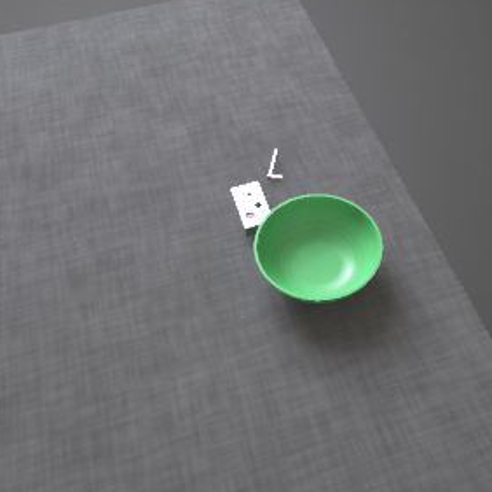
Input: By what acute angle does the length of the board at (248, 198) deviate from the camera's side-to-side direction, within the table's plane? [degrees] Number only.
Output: 74
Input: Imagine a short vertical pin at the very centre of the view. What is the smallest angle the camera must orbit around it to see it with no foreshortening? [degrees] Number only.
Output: 55
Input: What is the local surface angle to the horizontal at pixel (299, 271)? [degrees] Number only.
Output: 2
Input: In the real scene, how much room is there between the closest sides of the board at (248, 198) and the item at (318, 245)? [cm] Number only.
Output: 1.6
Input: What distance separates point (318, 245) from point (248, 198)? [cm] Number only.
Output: 10.5
